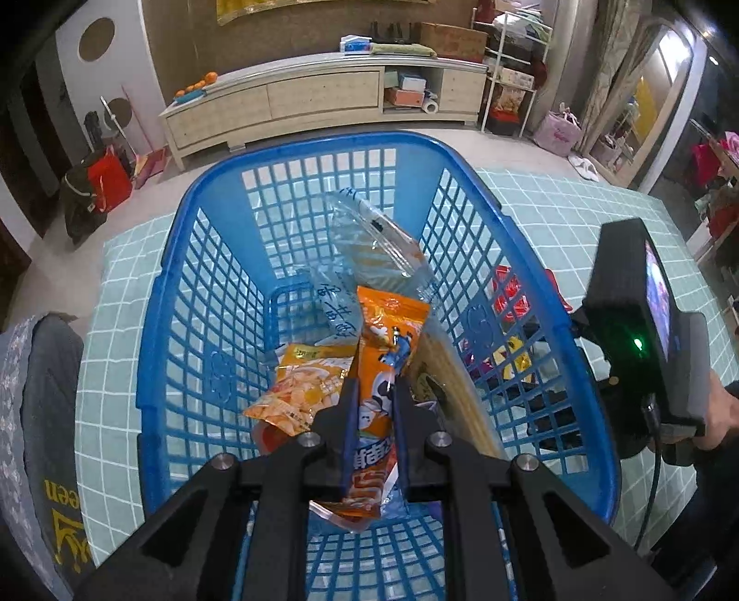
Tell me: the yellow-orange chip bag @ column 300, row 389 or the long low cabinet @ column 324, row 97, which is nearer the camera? The yellow-orange chip bag.
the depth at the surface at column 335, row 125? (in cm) About 123.1 centimeters.
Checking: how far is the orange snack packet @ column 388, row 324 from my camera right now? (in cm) About 13.8 centimeters.
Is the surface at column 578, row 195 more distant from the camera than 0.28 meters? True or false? True.
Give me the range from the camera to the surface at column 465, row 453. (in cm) About 6.9 centimeters.
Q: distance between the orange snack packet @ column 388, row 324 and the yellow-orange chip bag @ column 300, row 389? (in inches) About 2.5 inches.
